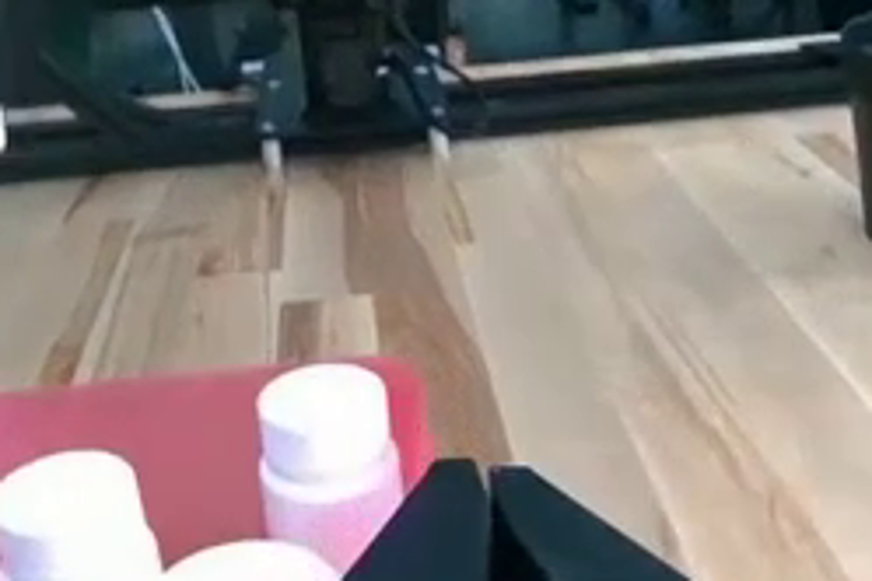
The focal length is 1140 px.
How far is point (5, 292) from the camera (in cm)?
59.6
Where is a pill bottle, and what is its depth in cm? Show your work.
Pixel: (320, 407)
Opposite edges: (260, 472), (396, 465)
Apparent size = √((396 - 260)² + (472 - 465)²) = 136 px
Physical size ≈ 3.8 cm
Distance from the camera = focal length · physical size / apparent size = 1140 · 3.8 / 136 = 31.9 cm
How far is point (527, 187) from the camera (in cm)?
67.4
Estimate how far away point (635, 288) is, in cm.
53.6
